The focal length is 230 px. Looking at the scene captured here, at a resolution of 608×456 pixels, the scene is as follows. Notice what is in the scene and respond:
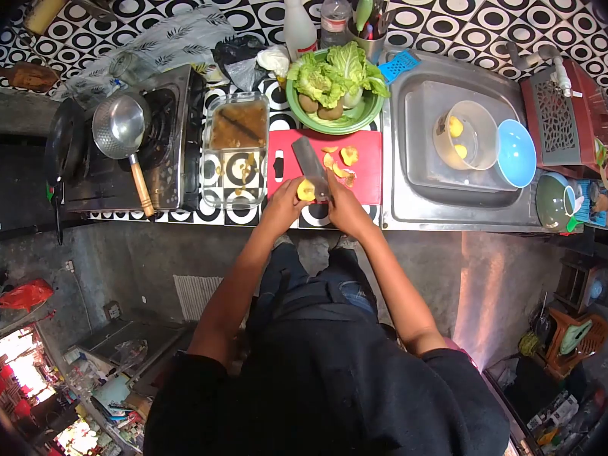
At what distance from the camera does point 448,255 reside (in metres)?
1.338

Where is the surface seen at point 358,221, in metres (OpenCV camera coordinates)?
(0.102, -0.012, 0.435)

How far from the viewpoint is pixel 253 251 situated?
17.60 inches

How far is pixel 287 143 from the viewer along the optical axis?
54.6 centimetres

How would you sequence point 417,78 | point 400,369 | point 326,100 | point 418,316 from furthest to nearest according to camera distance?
1. point 417,78
2. point 326,100
3. point 418,316
4. point 400,369

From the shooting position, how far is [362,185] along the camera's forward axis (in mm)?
546

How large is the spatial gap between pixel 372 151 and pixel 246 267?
39.5cm

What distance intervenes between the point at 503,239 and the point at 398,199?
1.480 meters

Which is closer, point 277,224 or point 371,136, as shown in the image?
point 277,224

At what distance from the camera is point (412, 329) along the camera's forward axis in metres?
0.370

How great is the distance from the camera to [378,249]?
0.411 metres

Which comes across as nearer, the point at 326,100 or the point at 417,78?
the point at 326,100

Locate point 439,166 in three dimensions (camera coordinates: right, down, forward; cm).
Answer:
(33.0, -14.8, 48.4)

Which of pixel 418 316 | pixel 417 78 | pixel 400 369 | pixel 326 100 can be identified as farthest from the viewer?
pixel 417 78

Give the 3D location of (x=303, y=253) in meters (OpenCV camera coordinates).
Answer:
(-0.001, 0.154, 1.400)

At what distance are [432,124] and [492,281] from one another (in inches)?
63.22

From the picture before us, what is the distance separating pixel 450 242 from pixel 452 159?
1117mm

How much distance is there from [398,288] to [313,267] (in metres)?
1.056

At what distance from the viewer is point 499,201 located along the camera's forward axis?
507 mm

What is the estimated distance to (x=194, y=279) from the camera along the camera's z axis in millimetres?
1534

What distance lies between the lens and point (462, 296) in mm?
1380

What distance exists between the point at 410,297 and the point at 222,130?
584mm

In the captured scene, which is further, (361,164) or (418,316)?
(361,164)
